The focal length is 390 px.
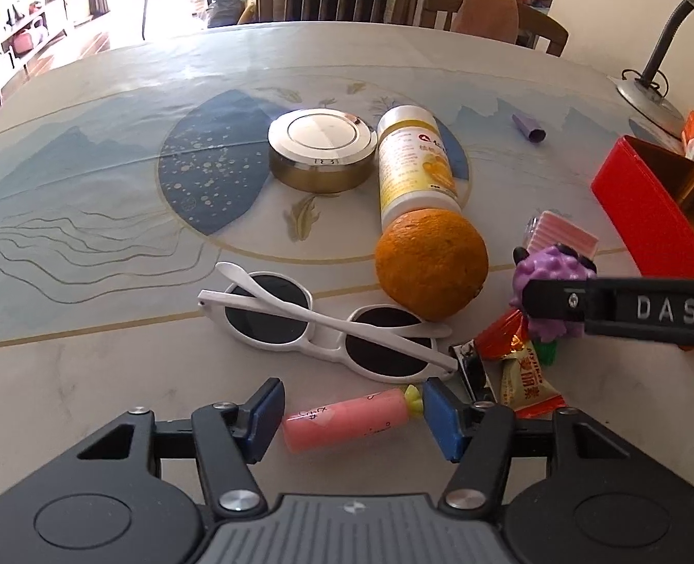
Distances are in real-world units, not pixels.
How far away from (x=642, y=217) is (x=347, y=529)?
313 millimetres

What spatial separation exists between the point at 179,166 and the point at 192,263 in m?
0.094

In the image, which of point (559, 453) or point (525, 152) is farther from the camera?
point (525, 152)

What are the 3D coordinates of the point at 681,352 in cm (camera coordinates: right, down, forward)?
(24.8, 5.0, 20.2)

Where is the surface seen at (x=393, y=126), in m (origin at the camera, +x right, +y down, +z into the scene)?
(0.030, -0.102, 0.237)

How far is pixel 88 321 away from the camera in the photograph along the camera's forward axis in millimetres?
175

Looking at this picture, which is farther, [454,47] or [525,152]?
[454,47]

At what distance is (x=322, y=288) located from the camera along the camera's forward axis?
203mm

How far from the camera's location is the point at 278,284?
196 mm

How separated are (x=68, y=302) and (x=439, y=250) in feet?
0.660

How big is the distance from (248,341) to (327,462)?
0.067 metres

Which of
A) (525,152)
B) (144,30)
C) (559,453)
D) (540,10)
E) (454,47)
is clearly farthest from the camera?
(540,10)

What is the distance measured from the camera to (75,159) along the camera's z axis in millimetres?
253

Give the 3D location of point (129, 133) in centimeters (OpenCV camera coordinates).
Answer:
(-18.6, -12.8, 27.5)

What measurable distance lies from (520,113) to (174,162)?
0.346 metres

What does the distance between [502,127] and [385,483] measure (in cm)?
33.0

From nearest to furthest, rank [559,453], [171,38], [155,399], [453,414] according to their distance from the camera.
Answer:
[559,453] < [453,414] < [155,399] < [171,38]

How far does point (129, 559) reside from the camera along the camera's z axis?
1.54 inches

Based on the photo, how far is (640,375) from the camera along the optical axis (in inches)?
7.39

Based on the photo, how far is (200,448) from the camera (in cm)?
7.6

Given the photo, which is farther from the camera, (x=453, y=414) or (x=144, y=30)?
(x=144, y=30)

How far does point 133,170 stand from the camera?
24.8cm

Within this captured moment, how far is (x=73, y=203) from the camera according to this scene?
22.4 cm
